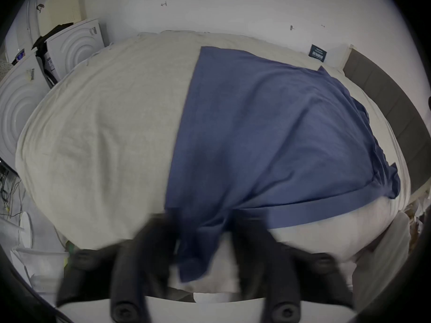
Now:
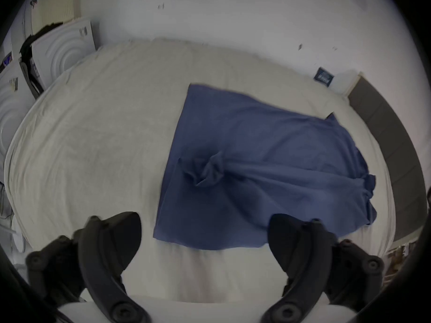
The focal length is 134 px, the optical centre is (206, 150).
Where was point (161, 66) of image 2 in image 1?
[175, 42]
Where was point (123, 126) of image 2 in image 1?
[152, 67]
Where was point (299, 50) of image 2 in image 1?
[291, 30]
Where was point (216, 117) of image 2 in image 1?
[224, 59]
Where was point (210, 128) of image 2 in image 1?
[221, 63]
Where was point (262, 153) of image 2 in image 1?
[263, 75]
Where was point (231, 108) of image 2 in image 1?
[234, 56]
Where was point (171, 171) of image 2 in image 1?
[196, 80]
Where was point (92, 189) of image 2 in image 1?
[125, 99]
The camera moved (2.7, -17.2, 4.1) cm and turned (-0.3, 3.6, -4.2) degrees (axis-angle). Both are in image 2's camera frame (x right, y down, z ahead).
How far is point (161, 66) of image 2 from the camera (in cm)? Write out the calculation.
In image 1: (175, 42)
Lens distortion: too large to triangulate
Depth: about 36.4 cm
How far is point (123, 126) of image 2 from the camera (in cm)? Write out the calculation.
In image 1: (152, 67)
Lens distortion: too large to triangulate
Depth: about 22.6 cm
